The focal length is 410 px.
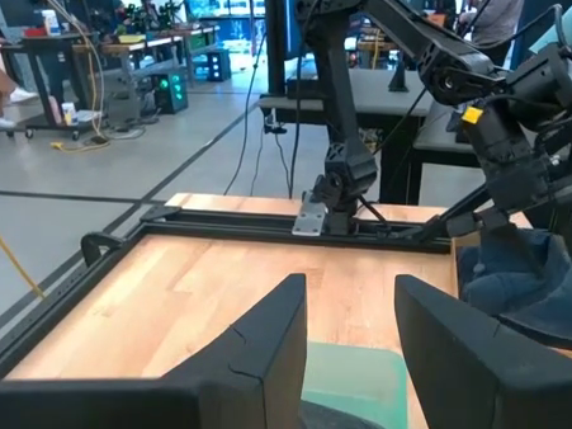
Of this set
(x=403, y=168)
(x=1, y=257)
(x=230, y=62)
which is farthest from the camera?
(x=230, y=62)

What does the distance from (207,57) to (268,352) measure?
19.943 ft

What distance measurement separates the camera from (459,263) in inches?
22.24

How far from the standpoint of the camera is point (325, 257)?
69.8 centimetres

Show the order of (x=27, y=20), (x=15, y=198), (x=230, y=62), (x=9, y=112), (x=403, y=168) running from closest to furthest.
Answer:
(x=403, y=168) < (x=15, y=198) < (x=27, y=20) < (x=9, y=112) < (x=230, y=62)

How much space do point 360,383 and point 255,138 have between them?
12.520 feet

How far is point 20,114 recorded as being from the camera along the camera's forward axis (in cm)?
456.6

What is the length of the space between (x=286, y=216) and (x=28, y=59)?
14.549 feet

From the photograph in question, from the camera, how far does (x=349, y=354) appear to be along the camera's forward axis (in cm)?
42.8

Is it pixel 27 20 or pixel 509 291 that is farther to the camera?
pixel 27 20

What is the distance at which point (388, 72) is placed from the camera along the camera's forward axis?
1.377m

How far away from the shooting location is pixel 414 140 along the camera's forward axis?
1.055 meters

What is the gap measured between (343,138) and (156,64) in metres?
5.171

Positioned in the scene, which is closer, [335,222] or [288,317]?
[288,317]

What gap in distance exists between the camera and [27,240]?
2561 millimetres

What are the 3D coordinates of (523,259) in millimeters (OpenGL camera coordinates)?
(270, -51, -451)

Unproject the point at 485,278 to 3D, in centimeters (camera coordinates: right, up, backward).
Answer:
(23.7, -7.6, -47.4)

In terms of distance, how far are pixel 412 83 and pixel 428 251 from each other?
2.389ft

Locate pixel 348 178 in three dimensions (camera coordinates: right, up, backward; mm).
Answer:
(102, 59, -665)

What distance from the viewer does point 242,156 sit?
3705 mm

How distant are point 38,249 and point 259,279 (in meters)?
2.298

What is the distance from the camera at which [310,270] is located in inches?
26.05

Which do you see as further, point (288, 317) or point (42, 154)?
point (42, 154)
